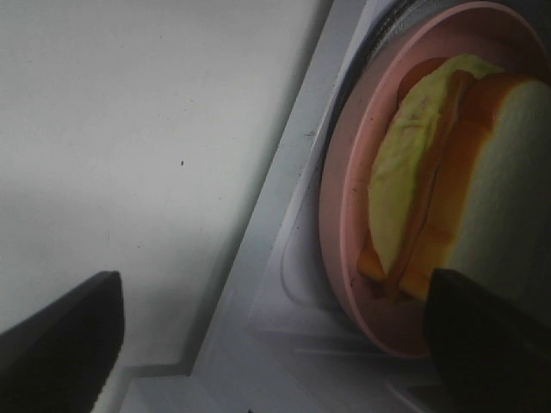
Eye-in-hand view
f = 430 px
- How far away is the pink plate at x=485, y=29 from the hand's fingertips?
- 224 mm
